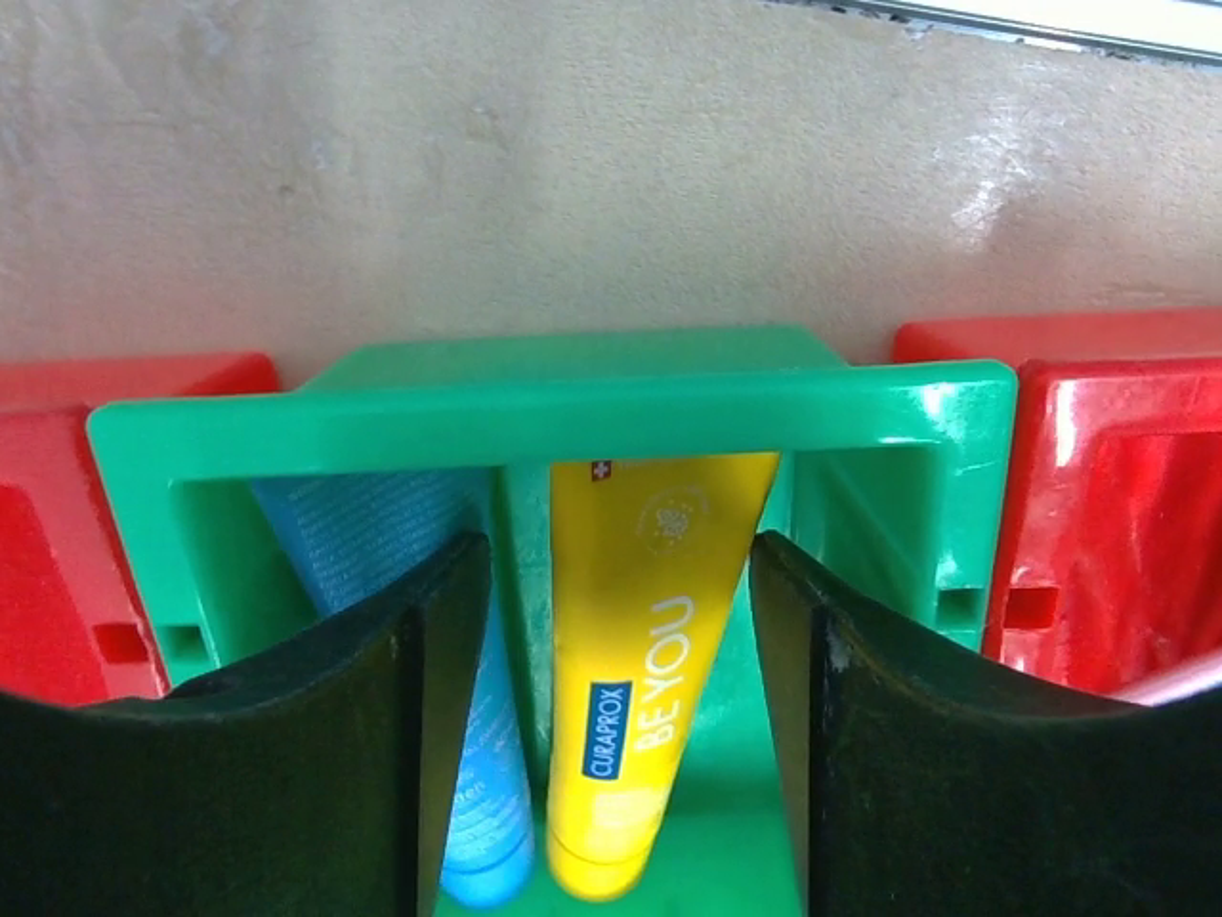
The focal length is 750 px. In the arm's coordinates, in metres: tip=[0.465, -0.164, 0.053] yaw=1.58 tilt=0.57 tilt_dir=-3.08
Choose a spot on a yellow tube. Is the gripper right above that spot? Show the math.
Yellow tube: at (652, 535)
Spot straight below the gripper: (617, 548)
Error right in the image ≈ 0.007 m
Error up in the image ≈ 0.014 m
Image right, in the arm's axes = (cos(yaw), sin(yaw)) = (cos(1.58), sin(1.58)) = (-0.009, 1.000)
Image up, in the arm's axes = (-sin(yaw), cos(yaw)) = (-1.000, -0.009)
Move = error right * image right + error up * image up = 0.007 * (-0.009, 1.000) + 0.014 * (-1.000, -0.009) = (-0.014, 0.007) m
New position = tip + move = (0.465, -0.164) + (-0.014, 0.007) = (0.451, -0.157) m
Length of the move = sqrt((-0.014)^2 + 0.007^2) = 0.016 m
Lined up (within 0.02 m)? 0.016 < 0.02, so yes
